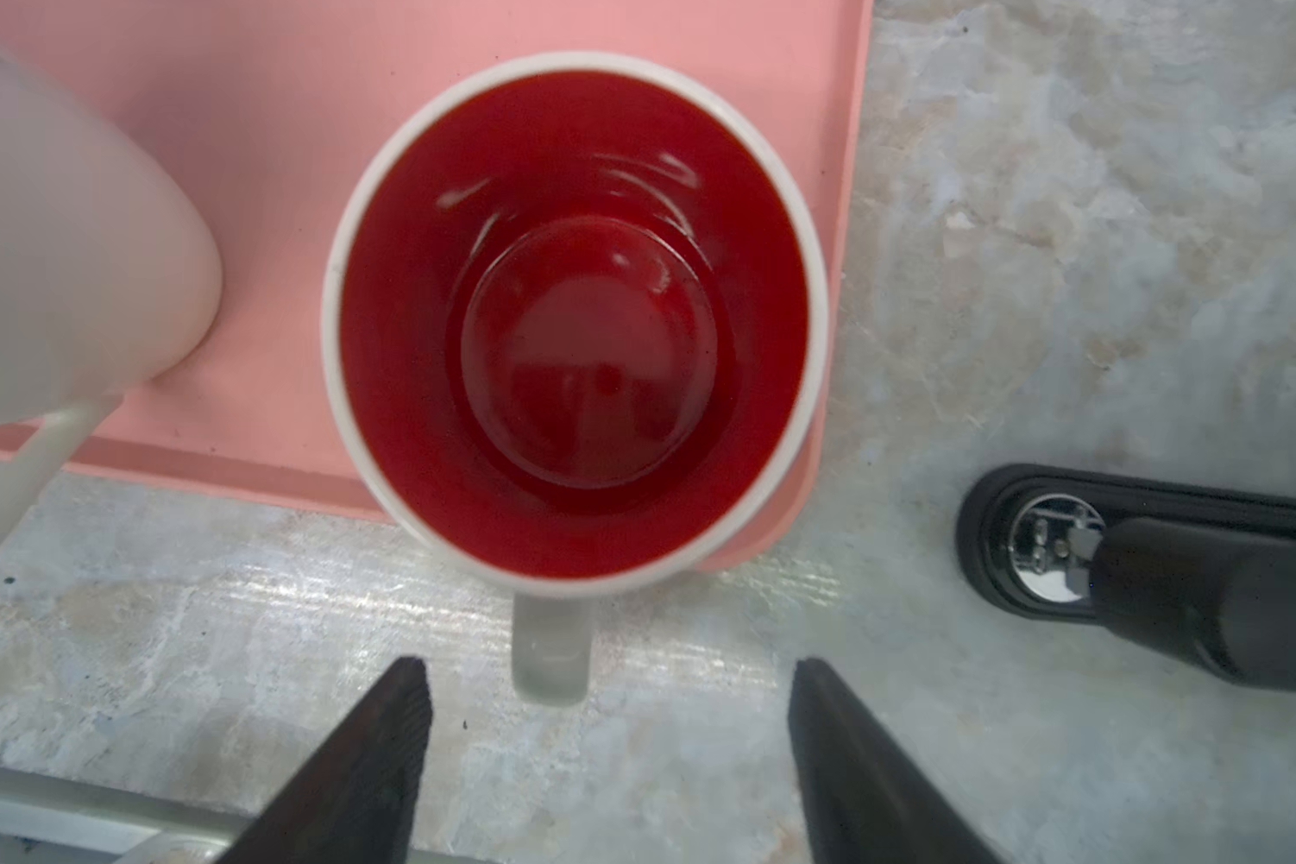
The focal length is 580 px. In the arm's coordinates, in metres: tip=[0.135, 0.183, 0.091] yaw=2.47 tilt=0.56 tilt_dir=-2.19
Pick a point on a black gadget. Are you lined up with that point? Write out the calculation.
Black gadget: pixel (1215, 559)
Going straight down, the gripper lands at: (610, 563)
Gap right in the picture ≈ 0.125 m
Gap up in the picture ≈ 0.014 m
Picture right, in the arm's axes = (cos(yaw), sin(yaw)) = (cos(2.47), sin(2.47)) = (-0.783, 0.622)
Picture up, in the arm's axes = (-sin(yaw), cos(yaw)) = (-0.622, -0.783)
Move = gap right · picture right + gap up · picture up = 0.125 · (-0.783, 0.622) + 0.014 · (-0.622, -0.783) = (-0.107, 0.067) m
Target = tip + move = (0.135, 0.183) + (-0.107, 0.067) = (0.028, 0.250) m
Distance to move = √((-0.107)² + 0.067²) = 0.126 m
Lined up (within 0.02 m)? 0.126 ≥ 0.02, so no
